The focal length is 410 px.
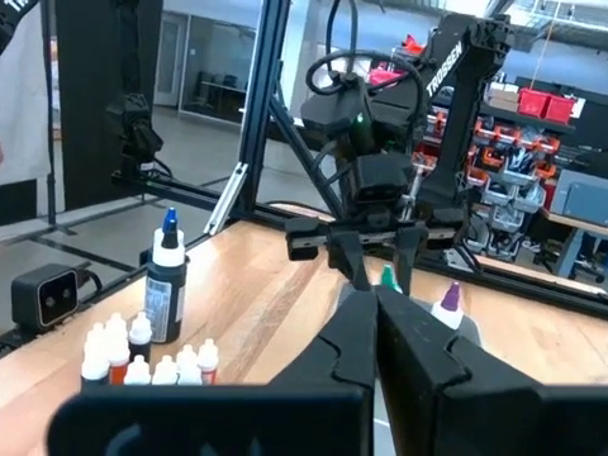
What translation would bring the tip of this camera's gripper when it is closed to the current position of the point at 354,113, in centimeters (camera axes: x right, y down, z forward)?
(3.2, -13.3, 29.9)

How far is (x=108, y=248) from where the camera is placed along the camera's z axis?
2.439 m

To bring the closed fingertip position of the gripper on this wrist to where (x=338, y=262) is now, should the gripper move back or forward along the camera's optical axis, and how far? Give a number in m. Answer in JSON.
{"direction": "forward", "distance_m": 0.315}

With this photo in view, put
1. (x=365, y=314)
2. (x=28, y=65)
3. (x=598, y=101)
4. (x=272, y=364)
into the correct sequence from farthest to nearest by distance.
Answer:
1. (x=598, y=101)
2. (x=28, y=65)
3. (x=272, y=364)
4. (x=365, y=314)

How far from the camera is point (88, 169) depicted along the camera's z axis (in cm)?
279.8

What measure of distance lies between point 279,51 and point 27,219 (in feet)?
7.852

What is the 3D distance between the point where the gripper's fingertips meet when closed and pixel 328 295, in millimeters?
462

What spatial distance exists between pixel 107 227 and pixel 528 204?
99.56 inches

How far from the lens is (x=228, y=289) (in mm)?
530

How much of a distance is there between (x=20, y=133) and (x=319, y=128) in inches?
95.50

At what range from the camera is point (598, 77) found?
3.691 m

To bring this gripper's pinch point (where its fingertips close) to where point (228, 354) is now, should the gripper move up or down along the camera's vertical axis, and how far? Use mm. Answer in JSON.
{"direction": "down", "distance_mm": 105}

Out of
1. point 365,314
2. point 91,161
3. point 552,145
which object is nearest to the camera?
point 365,314

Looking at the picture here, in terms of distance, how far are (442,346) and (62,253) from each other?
258.3 centimetres

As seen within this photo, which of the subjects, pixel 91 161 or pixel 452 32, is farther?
pixel 91 161

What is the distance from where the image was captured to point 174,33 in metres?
4.474

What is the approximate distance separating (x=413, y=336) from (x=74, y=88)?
9.528 feet

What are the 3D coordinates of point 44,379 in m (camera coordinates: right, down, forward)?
(-0.205, 0.121, 0.339)

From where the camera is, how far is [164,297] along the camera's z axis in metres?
0.387

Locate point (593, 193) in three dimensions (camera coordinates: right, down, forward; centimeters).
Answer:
(146.9, -17.7, 196.4)

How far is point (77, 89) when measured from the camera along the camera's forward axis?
8.254 feet

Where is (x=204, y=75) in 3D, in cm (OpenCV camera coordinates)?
(-106.8, -165.5, 453.0)

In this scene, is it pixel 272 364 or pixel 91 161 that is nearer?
pixel 272 364

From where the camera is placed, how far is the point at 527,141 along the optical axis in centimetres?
200.8

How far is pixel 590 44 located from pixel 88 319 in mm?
4770

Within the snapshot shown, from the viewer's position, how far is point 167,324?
15.67 inches

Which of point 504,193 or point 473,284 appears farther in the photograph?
point 504,193
